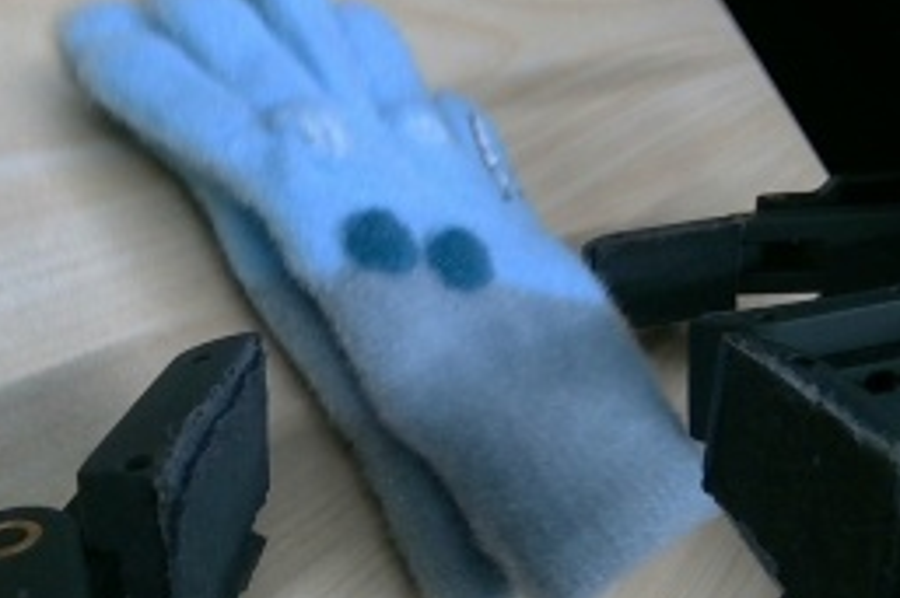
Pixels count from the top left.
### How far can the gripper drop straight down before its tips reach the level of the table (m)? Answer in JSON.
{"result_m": 0.032}

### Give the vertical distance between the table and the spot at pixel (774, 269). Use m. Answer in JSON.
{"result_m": 0.037}

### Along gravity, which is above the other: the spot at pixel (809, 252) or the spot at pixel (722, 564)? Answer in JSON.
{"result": "spot at pixel (809, 252)"}

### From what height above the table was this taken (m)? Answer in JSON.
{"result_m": 0.108}

